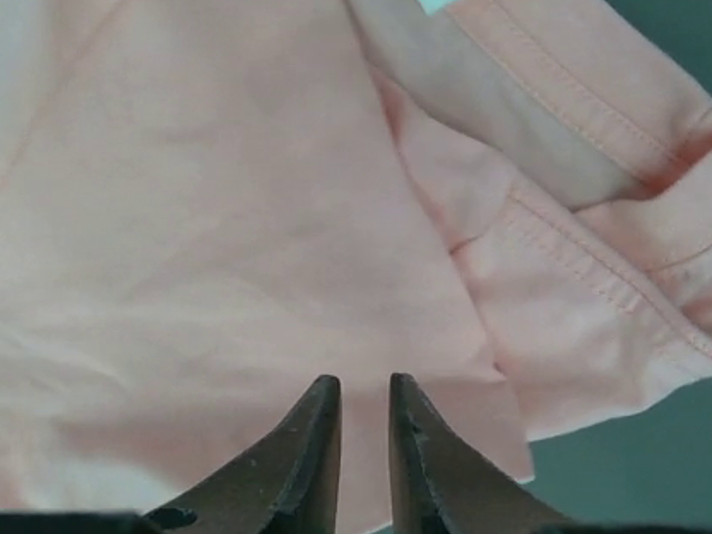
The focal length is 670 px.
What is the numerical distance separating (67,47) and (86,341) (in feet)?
0.290

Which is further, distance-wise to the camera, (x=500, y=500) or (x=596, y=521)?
(x=596, y=521)

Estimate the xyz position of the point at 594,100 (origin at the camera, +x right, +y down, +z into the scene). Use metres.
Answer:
(0.062, -0.043, 0.173)

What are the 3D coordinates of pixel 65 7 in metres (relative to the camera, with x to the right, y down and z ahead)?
(-0.078, -0.070, 0.185)

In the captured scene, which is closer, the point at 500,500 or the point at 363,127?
the point at 500,500

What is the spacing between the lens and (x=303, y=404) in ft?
0.396

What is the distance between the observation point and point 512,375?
0.636 ft

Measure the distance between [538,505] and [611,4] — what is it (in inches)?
5.39

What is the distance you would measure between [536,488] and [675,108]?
123mm

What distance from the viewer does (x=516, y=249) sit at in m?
0.182

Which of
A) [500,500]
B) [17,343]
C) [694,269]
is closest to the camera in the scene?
[500,500]

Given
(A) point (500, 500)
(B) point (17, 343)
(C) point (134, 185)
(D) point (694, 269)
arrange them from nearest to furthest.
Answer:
(A) point (500, 500)
(D) point (694, 269)
(C) point (134, 185)
(B) point (17, 343)

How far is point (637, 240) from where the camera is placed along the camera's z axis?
17.4cm

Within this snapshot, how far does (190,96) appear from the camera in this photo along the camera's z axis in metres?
0.187

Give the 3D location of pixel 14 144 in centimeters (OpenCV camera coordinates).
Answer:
(-9.9, -3.5, 19.9)

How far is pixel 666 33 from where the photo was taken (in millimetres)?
168

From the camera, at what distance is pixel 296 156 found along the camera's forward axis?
0.614 feet

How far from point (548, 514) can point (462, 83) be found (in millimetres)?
127

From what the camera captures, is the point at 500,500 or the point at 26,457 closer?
the point at 500,500

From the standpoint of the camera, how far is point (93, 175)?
0.649 feet

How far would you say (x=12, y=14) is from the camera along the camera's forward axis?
187 mm

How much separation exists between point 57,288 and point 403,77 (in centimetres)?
12.4

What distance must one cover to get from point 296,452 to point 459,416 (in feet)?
0.350
